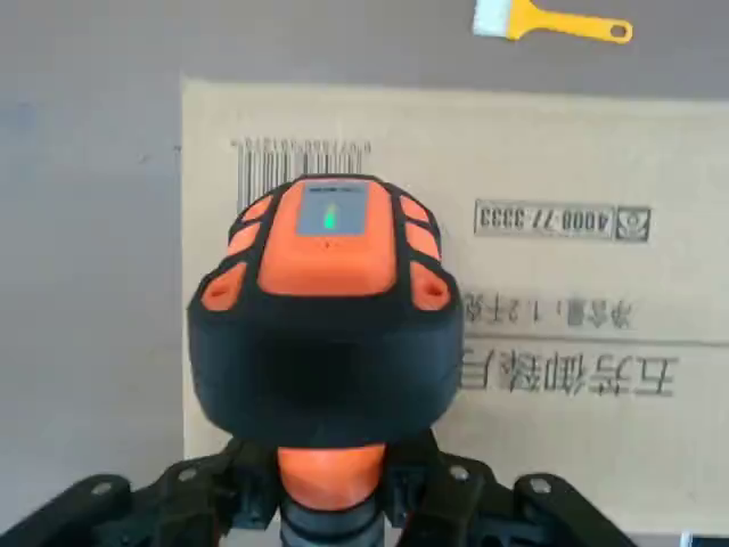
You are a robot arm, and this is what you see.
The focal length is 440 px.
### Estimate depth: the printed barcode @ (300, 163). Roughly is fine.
Around 18 cm.

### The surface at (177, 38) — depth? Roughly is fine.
Around 41 cm.

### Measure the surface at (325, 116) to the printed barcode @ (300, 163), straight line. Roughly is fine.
Around 2 cm.

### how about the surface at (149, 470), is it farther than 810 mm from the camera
No.

